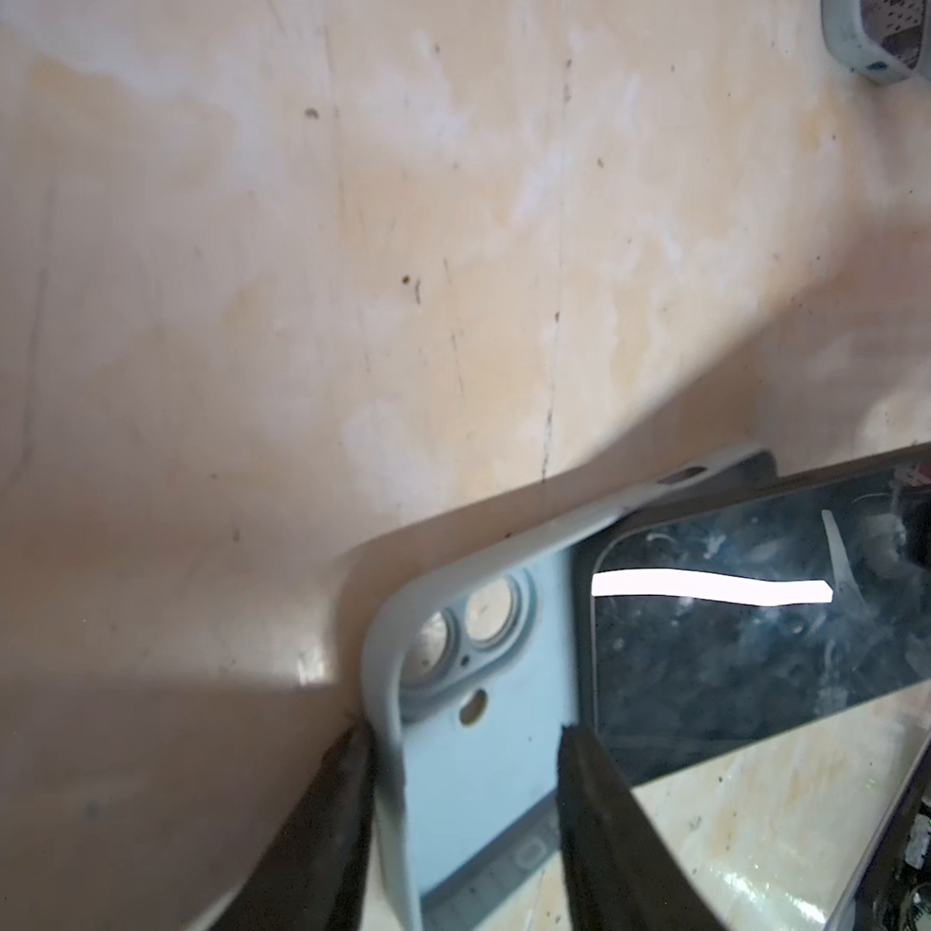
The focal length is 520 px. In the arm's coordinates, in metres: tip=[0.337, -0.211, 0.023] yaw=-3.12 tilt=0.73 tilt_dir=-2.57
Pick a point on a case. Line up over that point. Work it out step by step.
Case: at (510, 726)
Going straight down, the gripper lands at: (427, 730)
Gap right in the picture ≈ 0.022 m
Gap up in the picture ≈ -0.007 m
Picture right, in the arm's axes = (cos(yaw), sin(yaw)) = (cos(-3.12), sin(-3.12)) = (-1.000, -0.022)
Picture up, in the arm's axes = (-sin(yaw), cos(yaw)) = (0.022, -1.000)
Move = gap right · picture right + gap up · picture up = 0.022 · (-1.000, -0.022) + (-0.007) · (0.022, -1.000) = (-0.022, 0.007) m
Target = tip + move = (0.337, -0.211) + (-0.022, 0.007) = (0.315, -0.204) m
Distance to move = √((-0.022)² + 0.007²) = 0.023 m
Lined up before the move (within 0.02 m)? 0.023 ≥ 0.02, so no
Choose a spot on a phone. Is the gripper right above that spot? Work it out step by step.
Phone: at (760, 645)
Going straight down, the gripper lands at: (427, 730)
Gap right in the picture ≈ 0.085 m
Gap up in the picture ≈ 0.002 m
Picture right, in the arm's axes = (cos(yaw), sin(yaw)) = (cos(-3.12), sin(-3.12)) = (-1.000, -0.022)
Picture up, in the arm's axes = (-sin(yaw), cos(yaw)) = (0.022, -1.000)
Move = gap right · picture right + gap up · picture up = 0.085 · (-1.000, -0.022) + 0.002 · (0.022, -1.000) = (-0.085, -0.004) m
Target = tip + move = (0.337, -0.211) + (-0.085, -0.004) = (0.252, -0.215) m
Distance to move = √((-0.085)² + (-0.004)²) = 0.085 m
Lined up (within 0.02 m)? 0.085 ≥ 0.02, so no
